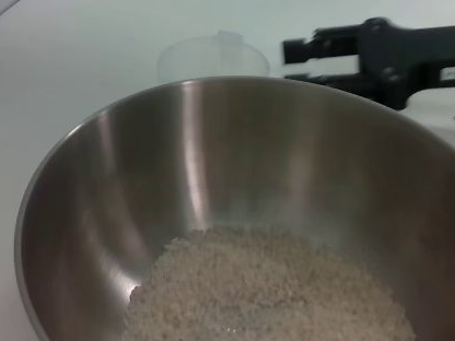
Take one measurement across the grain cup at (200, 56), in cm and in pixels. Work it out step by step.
Actual span ≈ 8.7 cm
Opposite edges: (159, 59), (259, 52)
Span in pixels = √((259 - 159)² + (59 - 52)²) = 100 px
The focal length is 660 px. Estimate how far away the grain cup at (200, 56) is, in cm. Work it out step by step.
Distance = focal length · actual span / span in pixels = 660 · 8.7 / 100 = 57.4 cm
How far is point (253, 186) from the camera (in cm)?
39.5
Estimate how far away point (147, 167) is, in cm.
37.6
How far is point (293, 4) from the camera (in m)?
0.648
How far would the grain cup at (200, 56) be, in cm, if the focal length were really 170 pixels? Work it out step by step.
Distance = focal length · actual span / span in pixels = 170 · 8.7 / 100 = 14.8 cm
